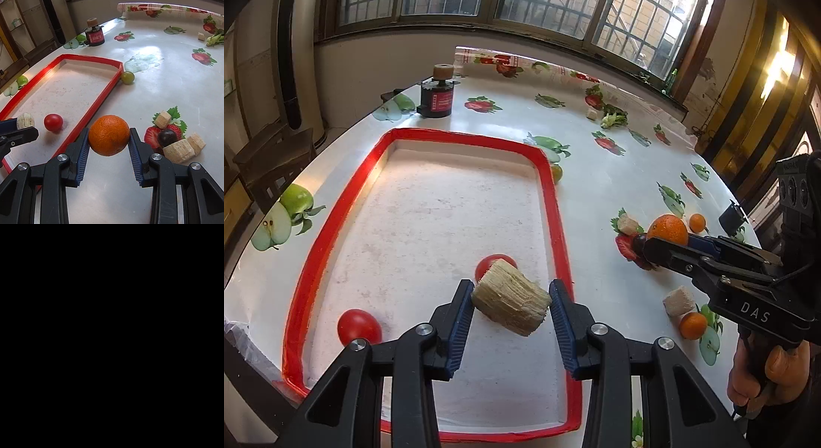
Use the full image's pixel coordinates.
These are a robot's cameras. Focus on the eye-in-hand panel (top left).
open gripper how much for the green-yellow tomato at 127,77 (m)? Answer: 0.028
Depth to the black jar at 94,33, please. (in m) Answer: 0.396
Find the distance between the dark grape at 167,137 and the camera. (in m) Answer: 0.161
